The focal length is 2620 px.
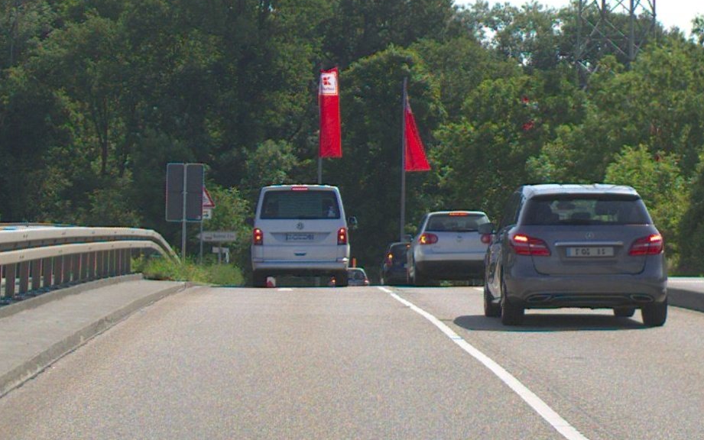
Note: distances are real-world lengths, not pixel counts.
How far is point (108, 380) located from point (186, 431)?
13.0 ft

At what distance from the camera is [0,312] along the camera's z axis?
22890mm

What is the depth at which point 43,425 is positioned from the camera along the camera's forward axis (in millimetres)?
14955

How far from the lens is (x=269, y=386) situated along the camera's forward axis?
18.2 metres

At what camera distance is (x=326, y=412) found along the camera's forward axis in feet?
52.8

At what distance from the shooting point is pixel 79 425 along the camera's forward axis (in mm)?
15059

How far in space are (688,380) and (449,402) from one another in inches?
118

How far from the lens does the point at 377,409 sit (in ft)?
53.8

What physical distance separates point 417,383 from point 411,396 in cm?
115

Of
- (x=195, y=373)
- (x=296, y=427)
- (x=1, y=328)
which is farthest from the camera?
(x=1, y=328)

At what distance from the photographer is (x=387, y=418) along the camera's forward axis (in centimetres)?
1583

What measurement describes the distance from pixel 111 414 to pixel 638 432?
3.15m

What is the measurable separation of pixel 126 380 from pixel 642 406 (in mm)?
3897

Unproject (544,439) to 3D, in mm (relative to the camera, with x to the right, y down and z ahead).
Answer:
(1073, 1215, 14619)

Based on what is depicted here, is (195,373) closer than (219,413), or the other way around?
(219,413)

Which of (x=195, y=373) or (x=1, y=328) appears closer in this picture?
(x=195, y=373)

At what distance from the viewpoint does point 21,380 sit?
55.9 ft

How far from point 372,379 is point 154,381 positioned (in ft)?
5.29

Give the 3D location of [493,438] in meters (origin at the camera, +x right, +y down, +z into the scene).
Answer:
(0.79, 1.22, 14.75)

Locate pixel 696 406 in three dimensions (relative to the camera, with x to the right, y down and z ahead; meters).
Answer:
(2.22, 1.20, 16.95)

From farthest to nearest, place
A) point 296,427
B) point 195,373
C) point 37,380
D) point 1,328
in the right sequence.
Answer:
point 1,328
point 195,373
point 37,380
point 296,427

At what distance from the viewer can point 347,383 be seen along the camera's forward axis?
18691mm
